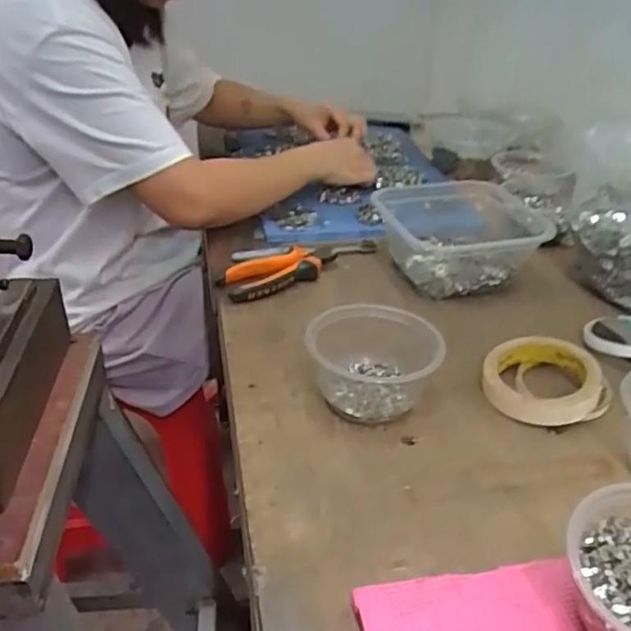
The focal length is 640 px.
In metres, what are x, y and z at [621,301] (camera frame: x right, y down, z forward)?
(0.334, -0.016, 0.699)

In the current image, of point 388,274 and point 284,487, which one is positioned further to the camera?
point 388,274

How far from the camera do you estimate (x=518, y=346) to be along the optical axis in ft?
1.963

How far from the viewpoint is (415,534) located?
1.480 ft

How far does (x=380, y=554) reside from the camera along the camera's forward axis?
17.13 inches

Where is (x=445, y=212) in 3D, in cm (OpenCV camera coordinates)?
(16.9, -13.4, 83.5)

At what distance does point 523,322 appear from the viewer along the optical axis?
70.9 centimetres

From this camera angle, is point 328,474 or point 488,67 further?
point 488,67

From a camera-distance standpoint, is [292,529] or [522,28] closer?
[292,529]

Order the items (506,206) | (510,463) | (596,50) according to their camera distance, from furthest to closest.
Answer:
(596,50) > (506,206) > (510,463)

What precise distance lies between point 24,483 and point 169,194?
14.38 inches

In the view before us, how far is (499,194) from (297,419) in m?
0.467

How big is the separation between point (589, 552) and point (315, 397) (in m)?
0.256

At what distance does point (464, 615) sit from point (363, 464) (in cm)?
14.3

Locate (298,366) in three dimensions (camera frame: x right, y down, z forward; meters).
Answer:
(-0.015, 0.047, 0.585)

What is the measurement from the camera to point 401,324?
58.6 centimetres

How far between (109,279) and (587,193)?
2.010 feet

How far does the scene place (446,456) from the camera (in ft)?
1.670

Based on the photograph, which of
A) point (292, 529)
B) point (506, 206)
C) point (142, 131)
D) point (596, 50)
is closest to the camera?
point (292, 529)

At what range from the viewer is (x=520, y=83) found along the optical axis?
1103 millimetres

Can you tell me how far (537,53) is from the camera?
1057 mm

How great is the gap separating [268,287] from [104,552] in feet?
2.303

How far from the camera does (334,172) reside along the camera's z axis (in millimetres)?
899
